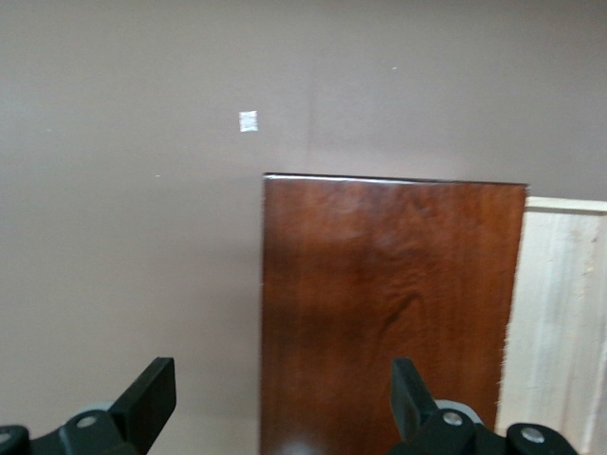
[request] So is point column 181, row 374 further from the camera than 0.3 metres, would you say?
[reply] Yes.
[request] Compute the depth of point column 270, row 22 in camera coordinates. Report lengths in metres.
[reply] ~0.531 metres.
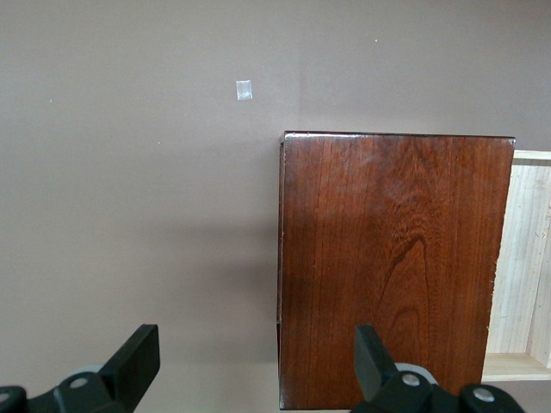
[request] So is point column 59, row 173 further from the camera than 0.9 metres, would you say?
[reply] No.
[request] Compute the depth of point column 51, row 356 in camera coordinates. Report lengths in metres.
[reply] ~0.613 metres.
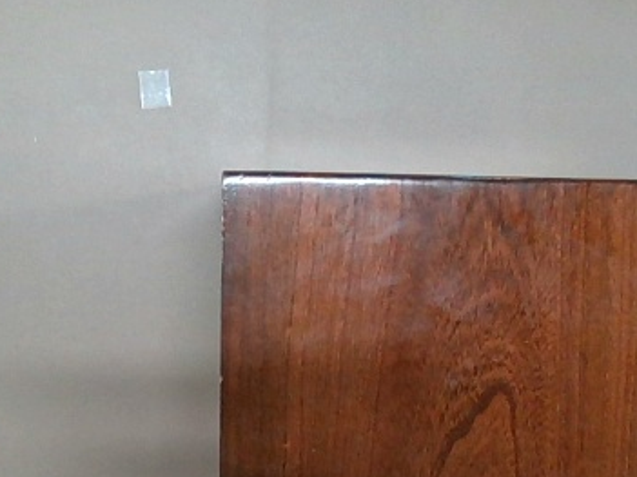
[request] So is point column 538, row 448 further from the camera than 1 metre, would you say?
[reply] No.
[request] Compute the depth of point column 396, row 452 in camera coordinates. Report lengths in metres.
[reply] ~0.392 metres.
